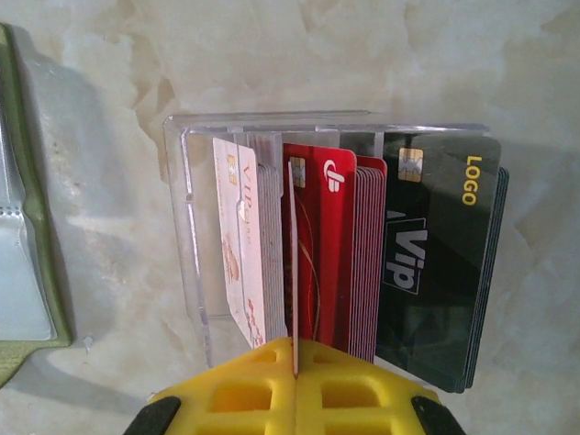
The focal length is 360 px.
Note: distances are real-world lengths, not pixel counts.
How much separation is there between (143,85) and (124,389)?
17.1cm

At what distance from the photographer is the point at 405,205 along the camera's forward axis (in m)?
0.126

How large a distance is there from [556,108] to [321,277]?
145 millimetres

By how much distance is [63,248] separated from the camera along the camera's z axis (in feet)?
0.594

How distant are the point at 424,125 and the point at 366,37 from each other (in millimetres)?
48

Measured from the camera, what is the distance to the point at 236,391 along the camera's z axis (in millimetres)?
71

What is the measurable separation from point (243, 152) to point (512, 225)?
0.154 m

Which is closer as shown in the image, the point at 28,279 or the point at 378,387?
the point at 378,387

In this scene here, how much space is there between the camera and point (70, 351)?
200 mm

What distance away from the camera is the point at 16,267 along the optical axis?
0.556ft

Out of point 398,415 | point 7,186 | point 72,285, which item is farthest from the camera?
point 72,285

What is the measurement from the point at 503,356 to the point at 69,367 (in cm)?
25.9

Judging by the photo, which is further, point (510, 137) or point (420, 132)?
point (510, 137)

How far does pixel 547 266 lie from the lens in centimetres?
20.2

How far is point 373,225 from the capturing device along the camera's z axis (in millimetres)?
121

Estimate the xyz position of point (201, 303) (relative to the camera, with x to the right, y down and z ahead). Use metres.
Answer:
(-0.048, 0.047, 0.196)

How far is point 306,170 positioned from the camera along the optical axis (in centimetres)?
12.9

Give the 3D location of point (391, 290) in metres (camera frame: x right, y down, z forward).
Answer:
(0.039, 0.028, 0.138)

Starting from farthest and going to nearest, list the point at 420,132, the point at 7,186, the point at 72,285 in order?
the point at 72,285, the point at 7,186, the point at 420,132

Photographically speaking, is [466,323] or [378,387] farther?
[466,323]

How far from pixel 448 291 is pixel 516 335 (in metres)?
0.132

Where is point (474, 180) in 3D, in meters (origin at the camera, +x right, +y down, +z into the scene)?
(0.056, -0.011, 0.110)

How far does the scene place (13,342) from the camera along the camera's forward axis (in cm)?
19.2
